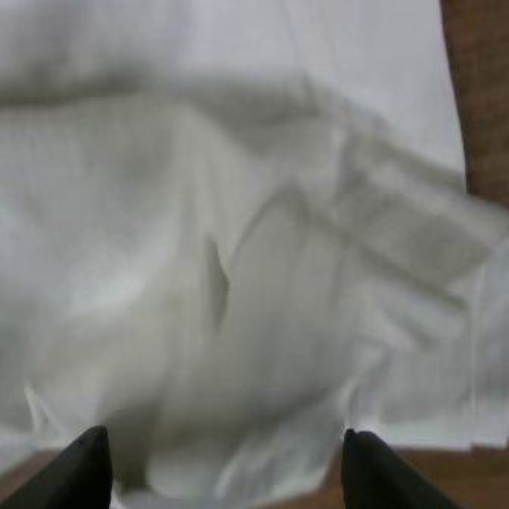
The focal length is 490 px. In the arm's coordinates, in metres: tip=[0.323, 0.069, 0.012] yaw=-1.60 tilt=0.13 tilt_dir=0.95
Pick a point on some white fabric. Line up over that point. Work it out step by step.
White fabric: pixel (203, 267)
Spot straight below the gripper: (249, 373)
Error right in the image ≈ -0.012 m
Error up in the image ≈ 0.027 m
Image right, in the arm's axes = (cos(yaw), sin(yaw)) = (cos(-1.60), sin(-1.60)) = (-0.029, -1.000)
Image up, in the arm's axes = (-sin(yaw), cos(yaw)) = (1.000, -0.029)
Move = error right × image right + error up × image up = -0.012 × (-0.029, -1.000) + 0.027 × (1.000, -0.029) = (0.027, 0.011) m
Goal = tip + move = (0.323, 0.069) + (0.027, 0.011) = (0.350, 0.080) m
Distance to move = √(0.027² + 0.011²) = 0.029 m
Lined up before moving (within 0.02 m)? 0.029 ≥ 0.02, so no
